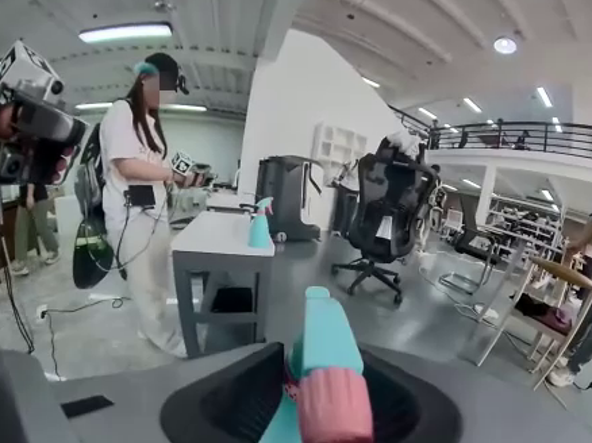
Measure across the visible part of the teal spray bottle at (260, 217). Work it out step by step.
True size ≈ 19.8 cm
Endpoints: (260, 200), (260, 247)
Size in the image = 247 - 200 = 47 px
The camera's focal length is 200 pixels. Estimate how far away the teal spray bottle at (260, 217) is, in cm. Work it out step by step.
Distance from the camera = focal length × true size / size in the image = 200 × 19.8 / 47 = 84.3 cm
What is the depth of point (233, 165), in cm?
509.0
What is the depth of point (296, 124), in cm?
328.1
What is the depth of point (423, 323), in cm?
134.8
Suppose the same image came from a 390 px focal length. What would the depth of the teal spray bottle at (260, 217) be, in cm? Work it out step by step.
Distance from the camera = focal length × true size / size in the image = 390 × 19.8 / 47 = 164.3 cm
